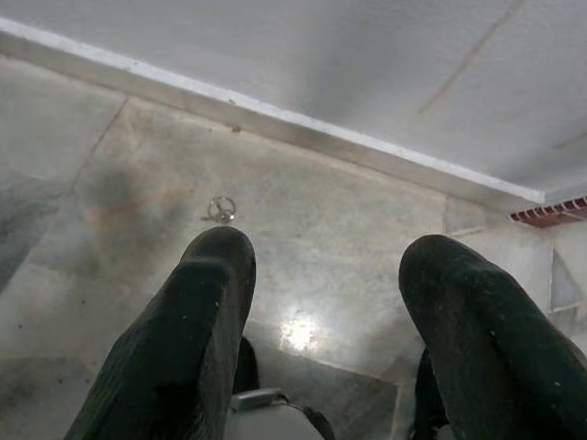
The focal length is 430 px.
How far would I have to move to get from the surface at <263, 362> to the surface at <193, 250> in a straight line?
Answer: 23.4 inches
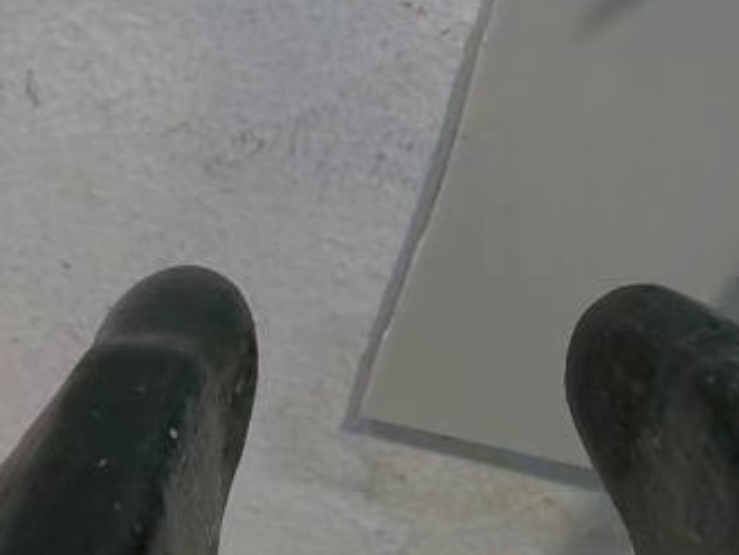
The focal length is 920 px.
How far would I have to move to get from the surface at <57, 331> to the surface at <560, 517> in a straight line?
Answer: 6.0 inches
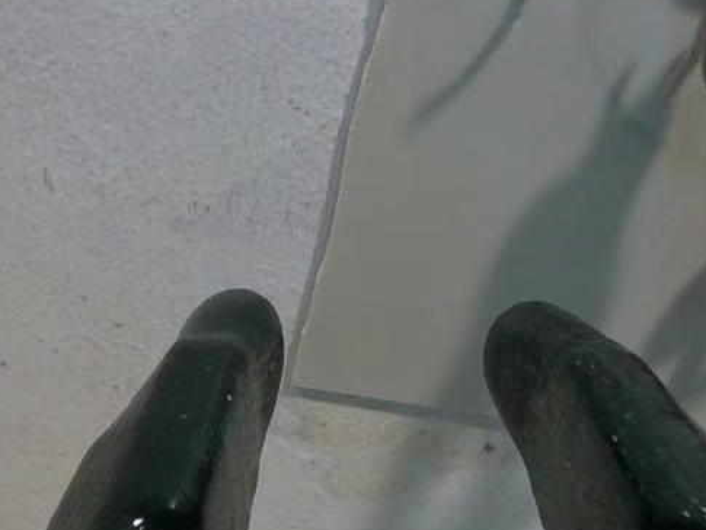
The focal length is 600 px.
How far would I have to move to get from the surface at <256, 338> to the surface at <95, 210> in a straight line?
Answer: 5.9 inches
